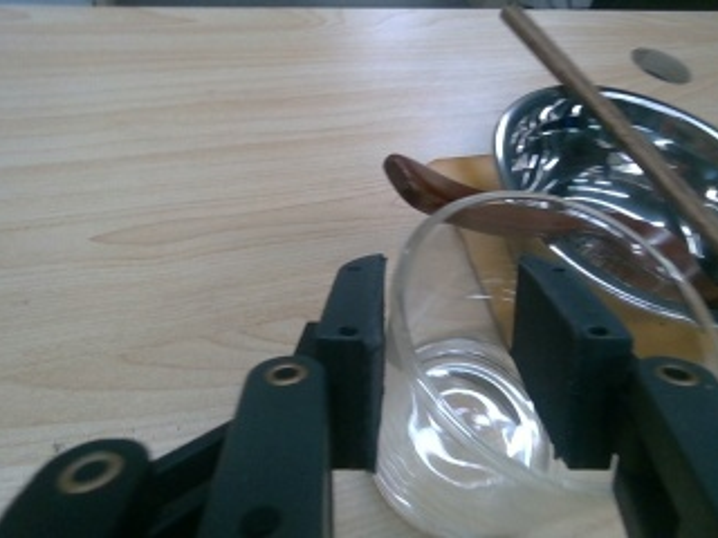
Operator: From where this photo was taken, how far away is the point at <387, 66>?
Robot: ~304 mm
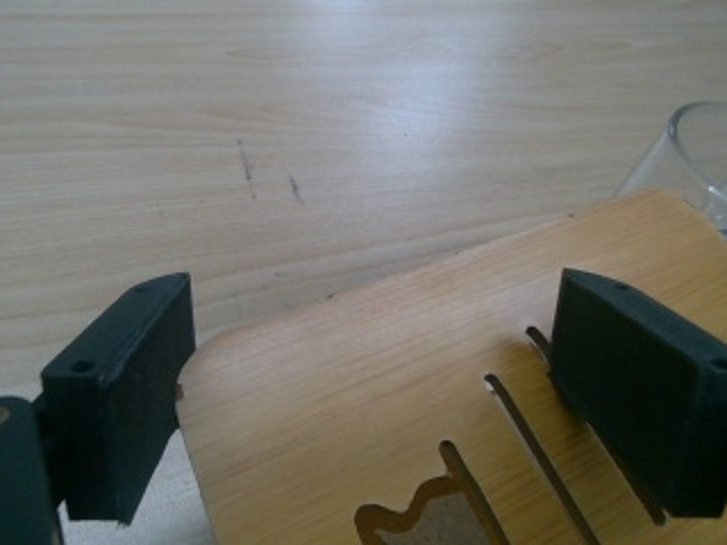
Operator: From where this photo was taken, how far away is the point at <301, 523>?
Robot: ~78 mm
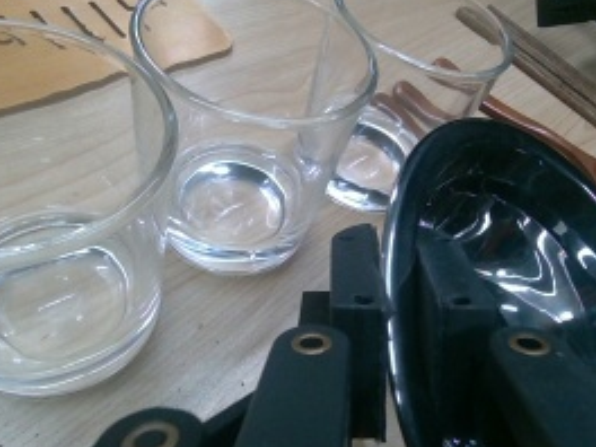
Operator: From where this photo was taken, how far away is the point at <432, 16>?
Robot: ~215 mm
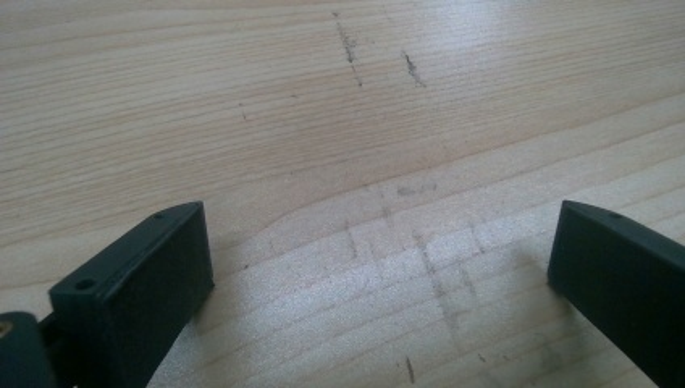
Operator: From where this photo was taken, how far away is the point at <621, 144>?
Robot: ~116 mm
